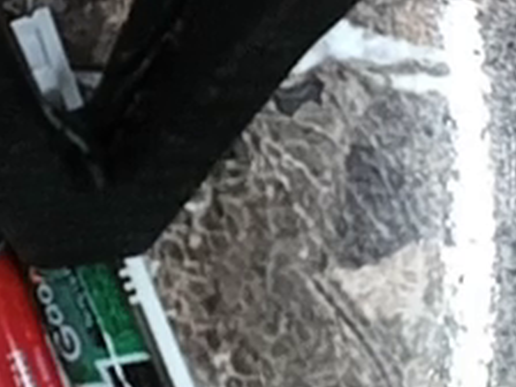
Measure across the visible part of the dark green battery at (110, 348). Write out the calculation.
Real span ≈ 1.1 cm
Edges: (65, 368), (145, 334)
Apparent span = √((145 − 65)² + (368 − 334)²) = 87 px
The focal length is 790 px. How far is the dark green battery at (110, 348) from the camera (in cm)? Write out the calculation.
Distance = focal length × real span / apparent span = 790 × 1.1 / 87 = 10.0 cm
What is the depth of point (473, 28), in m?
0.127
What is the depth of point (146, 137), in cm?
7.7
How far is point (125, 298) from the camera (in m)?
0.094
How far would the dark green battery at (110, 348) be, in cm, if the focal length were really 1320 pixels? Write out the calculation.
Distance = focal length × real span / apparent span = 1320 × 1.1 / 87 = 16.7 cm
